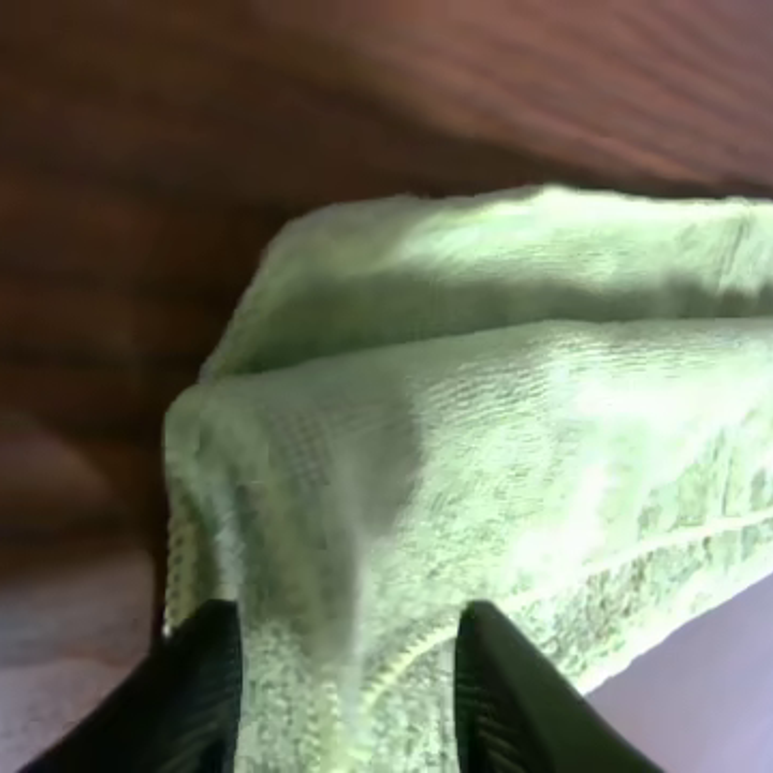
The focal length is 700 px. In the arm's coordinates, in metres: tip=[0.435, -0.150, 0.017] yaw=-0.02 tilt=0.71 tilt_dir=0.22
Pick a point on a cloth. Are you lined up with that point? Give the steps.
Cloth: pixel (552, 430)
Spot straight below the gripper: (296, 604)
Error right in the picture ≈ 0.059 m
Error up in the picture ≈ 0.013 m
Picture right, in the arm's axes = (cos(yaw), sin(yaw)) = (cos(-0.02), sin(-0.02)) = (1.000, -0.020)
Picture up, in the arm's axes = (-sin(yaw), cos(yaw)) = (0.020, 1.000)
Move = error right * picture right + error up * picture up = 0.059 * (1.000, -0.020) + 0.013 * (0.020, 1.000) = (0.059, 0.012) m
New position = tip + move = (0.435, -0.150) + (0.059, 0.012) = (0.494, -0.138) m
Distance to move = sqrt(0.059^2 + 0.012^2) = 0.060 m
Lined up (within 0.02 m)? 0.060 >= 0.02, so no
